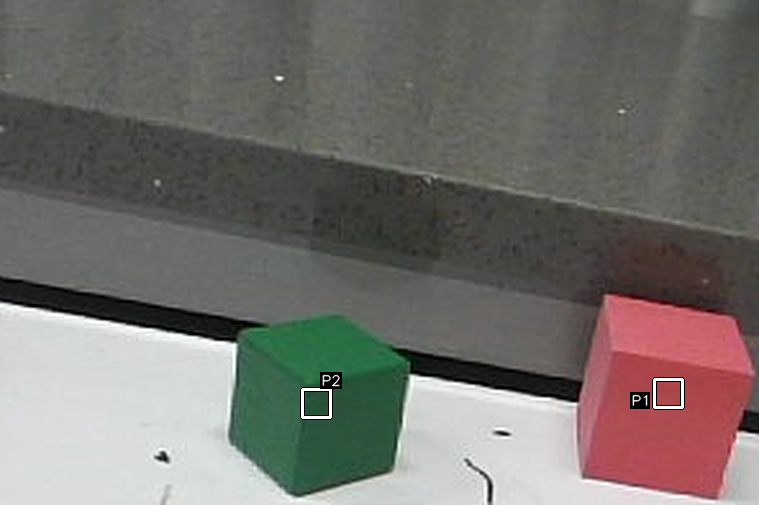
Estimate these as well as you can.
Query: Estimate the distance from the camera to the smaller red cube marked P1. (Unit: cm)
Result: 50.7
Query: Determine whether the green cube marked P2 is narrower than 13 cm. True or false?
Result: True.
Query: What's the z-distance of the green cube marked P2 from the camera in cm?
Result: 45.6
